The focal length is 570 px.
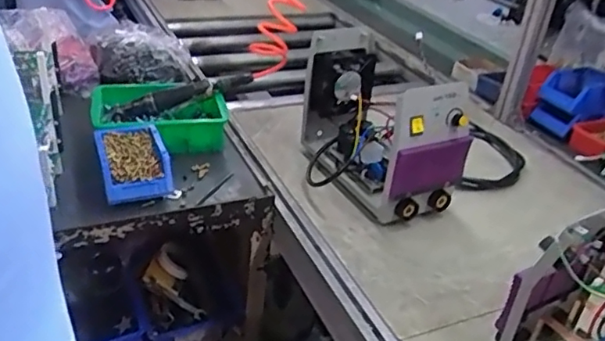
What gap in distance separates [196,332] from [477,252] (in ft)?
1.898

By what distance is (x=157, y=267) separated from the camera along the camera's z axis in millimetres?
1262

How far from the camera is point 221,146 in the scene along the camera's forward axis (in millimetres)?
1108

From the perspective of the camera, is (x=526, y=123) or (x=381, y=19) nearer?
(x=526, y=123)

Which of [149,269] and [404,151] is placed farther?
[149,269]

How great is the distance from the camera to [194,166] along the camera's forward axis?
1.029 meters

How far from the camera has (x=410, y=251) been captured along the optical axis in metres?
0.918

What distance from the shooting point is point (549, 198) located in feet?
3.550

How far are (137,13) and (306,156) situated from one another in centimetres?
99.6

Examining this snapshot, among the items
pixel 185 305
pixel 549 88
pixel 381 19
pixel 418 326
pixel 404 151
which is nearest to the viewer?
pixel 418 326

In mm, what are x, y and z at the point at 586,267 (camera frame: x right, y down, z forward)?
(334, 113, 673)

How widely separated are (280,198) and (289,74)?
42.5 centimetres

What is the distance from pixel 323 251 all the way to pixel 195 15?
4.399 ft

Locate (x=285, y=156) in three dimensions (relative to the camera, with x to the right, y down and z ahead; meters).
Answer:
(-0.033, -0.027, 1.131)

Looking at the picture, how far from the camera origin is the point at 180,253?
1.304m

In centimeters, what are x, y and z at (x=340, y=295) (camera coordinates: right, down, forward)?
(5.4, 17.8, 82.0)

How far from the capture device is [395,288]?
2.747 ft

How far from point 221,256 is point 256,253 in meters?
0.255

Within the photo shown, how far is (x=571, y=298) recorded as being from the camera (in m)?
0.740

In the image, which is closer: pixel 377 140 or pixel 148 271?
pixel 377 140

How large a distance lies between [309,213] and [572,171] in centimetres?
60.4

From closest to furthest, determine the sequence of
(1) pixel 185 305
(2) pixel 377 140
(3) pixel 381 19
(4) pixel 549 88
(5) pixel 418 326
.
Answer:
1. (5) pixel 418 326
2. (2) pixel 377 140
3. (1) pixel 185 305
4. (4) pixel 549 88
5. (3) pixel 381 19

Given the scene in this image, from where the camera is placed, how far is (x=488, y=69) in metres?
1.501
